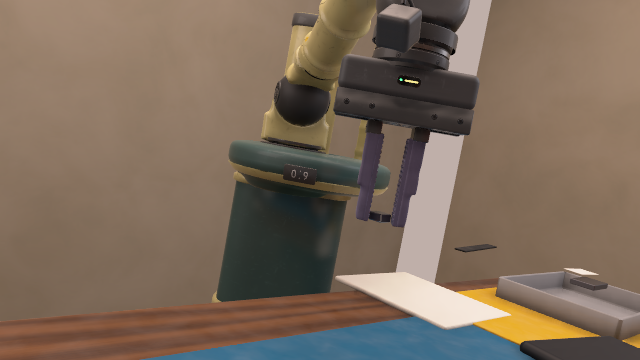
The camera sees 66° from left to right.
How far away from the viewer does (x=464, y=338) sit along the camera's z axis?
2.463 ft

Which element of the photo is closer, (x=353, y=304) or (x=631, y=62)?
(x=353, y=304)

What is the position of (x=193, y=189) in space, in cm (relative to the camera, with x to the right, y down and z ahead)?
(-52.9, 4.0, 206.2)

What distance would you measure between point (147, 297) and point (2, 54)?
1.030 meters

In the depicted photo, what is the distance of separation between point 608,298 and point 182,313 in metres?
1.023

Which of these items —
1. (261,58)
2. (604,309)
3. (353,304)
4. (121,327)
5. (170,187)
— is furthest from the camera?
(261,58)

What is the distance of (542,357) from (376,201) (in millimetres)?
2127

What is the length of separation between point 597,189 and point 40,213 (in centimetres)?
222.5

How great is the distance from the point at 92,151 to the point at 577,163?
80.05 inches

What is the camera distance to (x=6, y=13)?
153.9 centimetres

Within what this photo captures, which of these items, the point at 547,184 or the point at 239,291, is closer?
the point at 239,291

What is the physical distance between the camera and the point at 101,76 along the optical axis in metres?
1.752

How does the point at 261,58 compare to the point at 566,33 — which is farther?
the point at 566,33

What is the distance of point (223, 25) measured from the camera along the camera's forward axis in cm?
202.3

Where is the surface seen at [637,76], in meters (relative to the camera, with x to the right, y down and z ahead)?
(1.340, -0.437, 2.082)

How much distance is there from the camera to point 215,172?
2.116 m

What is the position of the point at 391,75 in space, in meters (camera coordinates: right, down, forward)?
(0.057, -0.083, 0.392)

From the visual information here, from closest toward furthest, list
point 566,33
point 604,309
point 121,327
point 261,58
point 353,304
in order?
point 121,327 → point 353,304 → point 604,309 → point 261,58 → point 566,33

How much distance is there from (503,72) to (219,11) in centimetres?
145.9

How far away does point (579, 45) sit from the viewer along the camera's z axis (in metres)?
2.269

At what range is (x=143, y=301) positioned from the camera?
2.002 m

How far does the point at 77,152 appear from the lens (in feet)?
5.718

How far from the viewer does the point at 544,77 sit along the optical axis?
237.6 cm
